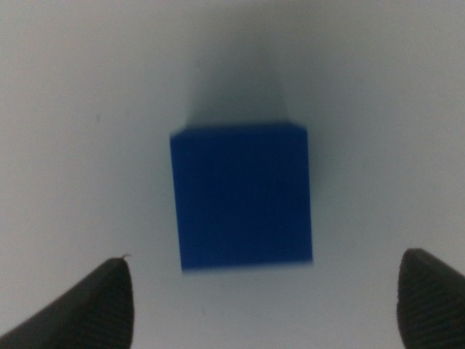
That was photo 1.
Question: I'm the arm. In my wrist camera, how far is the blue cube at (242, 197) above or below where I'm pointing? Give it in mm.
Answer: up 6 mm

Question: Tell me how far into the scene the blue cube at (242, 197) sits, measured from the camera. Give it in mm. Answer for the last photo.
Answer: around 163 mm

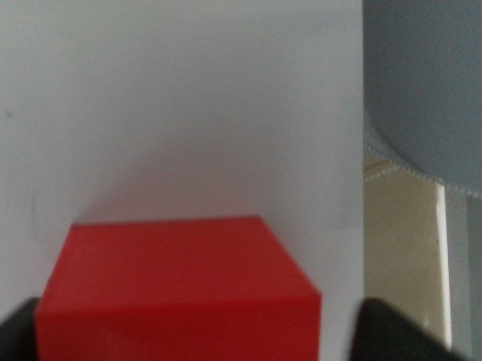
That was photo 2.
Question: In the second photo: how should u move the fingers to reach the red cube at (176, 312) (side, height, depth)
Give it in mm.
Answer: left 6 mm, up 19 mm and back 19 mm

